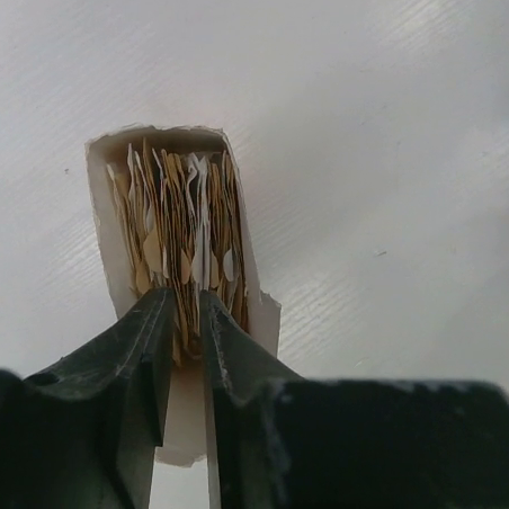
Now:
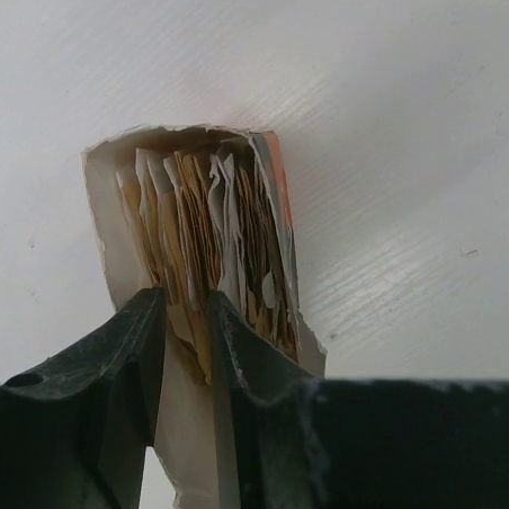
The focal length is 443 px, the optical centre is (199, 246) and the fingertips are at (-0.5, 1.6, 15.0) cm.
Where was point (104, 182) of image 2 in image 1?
[98, 171]
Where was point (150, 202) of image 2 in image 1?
[138, 189]
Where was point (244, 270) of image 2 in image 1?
[210, 250]
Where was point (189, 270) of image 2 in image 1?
[166, 248]
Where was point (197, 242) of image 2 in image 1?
[174, 226]
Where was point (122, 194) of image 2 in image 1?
[113, 182]
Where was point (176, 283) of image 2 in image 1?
[156, 260]
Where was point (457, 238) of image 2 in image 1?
[371, 241]
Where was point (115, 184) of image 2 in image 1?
[106, 174]
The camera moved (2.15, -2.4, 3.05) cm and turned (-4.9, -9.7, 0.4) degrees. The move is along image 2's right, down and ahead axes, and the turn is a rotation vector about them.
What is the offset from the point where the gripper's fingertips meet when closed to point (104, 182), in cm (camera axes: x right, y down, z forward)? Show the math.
In image 1: (98, 171)
Lens distortion: small
Corrected for the turn = (98, 171) rotated by (4.9, 9.7, -0.4) degrees = (173, 134)
Parallax in x = 173 − 104 = 69 px
Pixels from centre = 173 − 199 = -26 px
Depth = (focal length × move right − pixels from centre × move ahead) / parallax = (443 × 2.15 − (-26) × 3.05) / 69 = (952.45 − (-79.3)) / 69 = 1031.75 / 69 = 15.0 cm
Right of the camera = (x − centre x) × depth / focal length = (104 − 199) × 15.0 / 443 = -3.2 cm
Down from the camera = (y − centre y) × depth / focal length = (182 − 246) × 15.0 / 443 = -2.2 cm
From the fingertips = (right, down, depth) − fingertips = (-3.2, -2.2, 15.0) − (-0.5, 1.6, 15.0) = (-2.7, -3.8, 0.0) cm
Is that point where the fingertips would close? no
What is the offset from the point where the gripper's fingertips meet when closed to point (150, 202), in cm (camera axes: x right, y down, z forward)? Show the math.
In image 1: (138, 189)
Lens distortion: small
Corrected for the turn = (138, 189) rotated by (4.9, 9.7, -0.4) degrees = (213, 151)
Parallax in x = 213 − 150 = 63 px
Pixels from centre = 213 − 199 = 14 px
Depth = (focal length × move right − pixels from centre × move ahead) / parallax = (443 × 2.15 − 14 × 3.05) / 63 = (952.45 − 42.7) / 63 = 909.75 / 63 = 14.4 cm
Right of the camera = (x − centre x) × depth / focal length = (150 − 199) × 14.4 / 443 = -1.6 cm
Down from the camera = (y − centre y) × depth / focal length = (202 − 246) × 14.4 / 443 = -1.4 cm
From the fingertips = (right, down, depth) − fingertips = (-1.6, -1.4, 14.4) − (-0.5, 1.6, 15.0) = (-1.1, -3.0, -0.6) cm
Is that point where the fingertips would close? no
